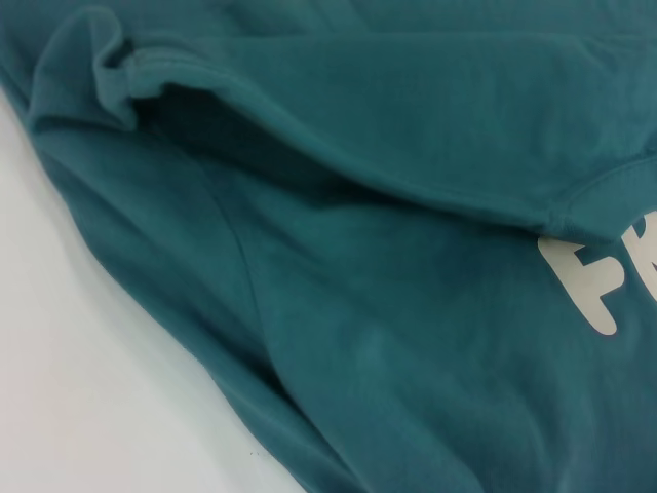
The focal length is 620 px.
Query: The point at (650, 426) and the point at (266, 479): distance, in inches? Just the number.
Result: 5.6
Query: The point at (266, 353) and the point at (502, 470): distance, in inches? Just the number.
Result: 3.3
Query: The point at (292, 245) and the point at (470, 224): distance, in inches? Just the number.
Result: 2.9
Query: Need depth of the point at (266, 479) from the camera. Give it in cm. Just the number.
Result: 18.6
